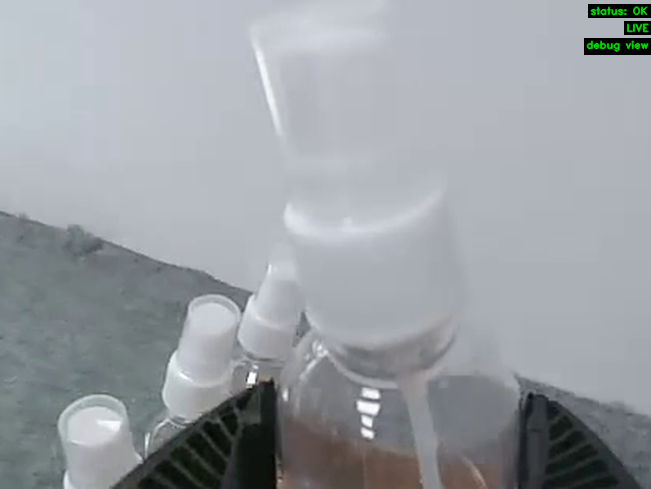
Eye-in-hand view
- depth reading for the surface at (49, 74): 0.573 m
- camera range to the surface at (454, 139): 0.458 m
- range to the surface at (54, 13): 0.544 m
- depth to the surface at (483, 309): 0.516 m
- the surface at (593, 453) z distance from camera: 0.106 m
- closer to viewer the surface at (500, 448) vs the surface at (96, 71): The surface at (500, 448)
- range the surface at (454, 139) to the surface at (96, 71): 0.278 m
